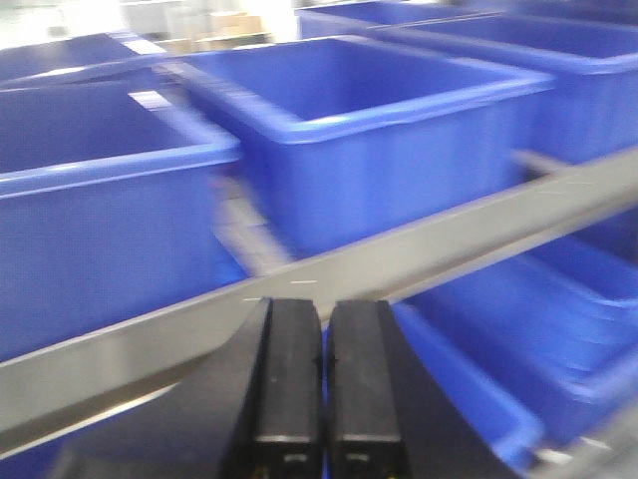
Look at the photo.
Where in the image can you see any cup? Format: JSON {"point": null}
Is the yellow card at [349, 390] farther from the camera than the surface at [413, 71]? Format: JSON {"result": null}
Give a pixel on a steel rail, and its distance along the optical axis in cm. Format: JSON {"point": [478, 235], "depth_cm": 64.0}
